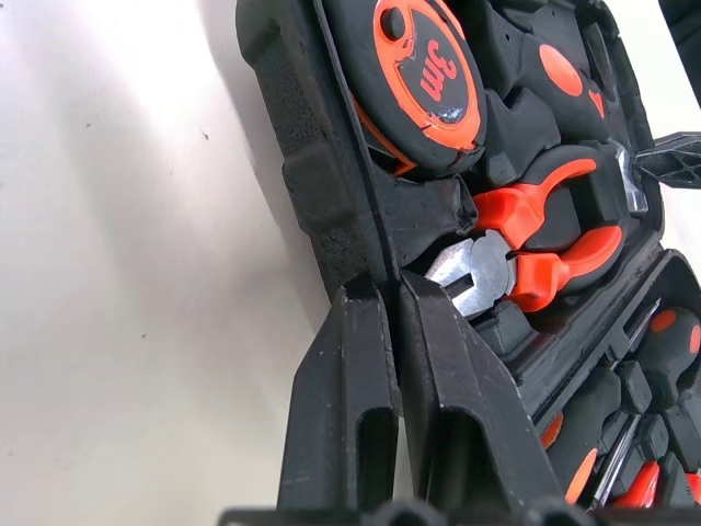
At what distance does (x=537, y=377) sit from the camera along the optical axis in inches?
5.12

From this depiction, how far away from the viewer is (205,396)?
10.1cm

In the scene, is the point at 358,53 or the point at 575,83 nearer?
the point at 358,53

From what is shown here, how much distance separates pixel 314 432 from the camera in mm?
59

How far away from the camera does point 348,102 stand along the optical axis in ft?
0.304

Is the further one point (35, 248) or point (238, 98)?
point (238, 98)

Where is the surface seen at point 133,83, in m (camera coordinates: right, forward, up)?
(-0.053, 0.105, 0.044)

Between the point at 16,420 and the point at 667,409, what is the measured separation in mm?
235

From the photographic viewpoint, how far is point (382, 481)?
0.062 meters

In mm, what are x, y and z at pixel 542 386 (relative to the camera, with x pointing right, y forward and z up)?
(59, 133, -37)

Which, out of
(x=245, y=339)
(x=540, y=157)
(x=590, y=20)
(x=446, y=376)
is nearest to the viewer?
(x=446, y=376)

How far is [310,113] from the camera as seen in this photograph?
94 mm

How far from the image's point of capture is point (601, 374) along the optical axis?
6.51 inches

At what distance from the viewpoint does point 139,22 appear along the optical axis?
0.108m

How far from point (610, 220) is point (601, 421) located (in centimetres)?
8.0

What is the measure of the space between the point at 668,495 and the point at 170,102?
0.247 m

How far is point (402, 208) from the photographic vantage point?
107 mm

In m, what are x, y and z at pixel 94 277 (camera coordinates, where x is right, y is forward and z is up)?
(-0.055, 0.092, -0.003)

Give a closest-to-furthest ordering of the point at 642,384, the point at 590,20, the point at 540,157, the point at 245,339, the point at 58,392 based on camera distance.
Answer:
the point at 58,392 → the point at 245,339 → the point at 540,157 → the point at 642,384 → the point at 590,20

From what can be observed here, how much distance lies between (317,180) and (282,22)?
0.034 meters

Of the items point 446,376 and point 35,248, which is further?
point 35,248

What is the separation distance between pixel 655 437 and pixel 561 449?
0.261 ft

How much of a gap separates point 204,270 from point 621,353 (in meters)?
0.166
